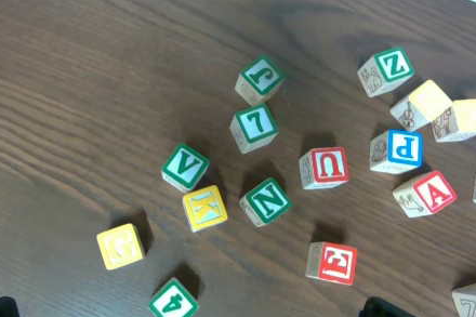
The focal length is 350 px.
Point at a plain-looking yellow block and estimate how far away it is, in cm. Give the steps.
Location: (117, 240)
Edge pixels: (101, 252), (139, 240)
Span in pixels = √((139 − 101)² + (252 − 240)²) = 40 px
Real span ≈ 3.2 cm
Depth = focal length × real span ÷ span in pixels = 350 × 3.2 ÷ 40 = 28.0 cm
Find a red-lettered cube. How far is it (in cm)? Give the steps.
Location: (331, 263)
Edge pixels: (328, 280), (335, 243)
Span in pixels = √((335 − 328)² + (280 − 243)²) = 38 px
Real span ≈ 3.0 cm
Depth = focal length × real span ÷ span in pixels = 350 × 3.0 ÷ 38 = 27.6 cm
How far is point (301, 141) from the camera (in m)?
0.332
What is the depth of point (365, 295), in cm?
30.9
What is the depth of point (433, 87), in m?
0.312
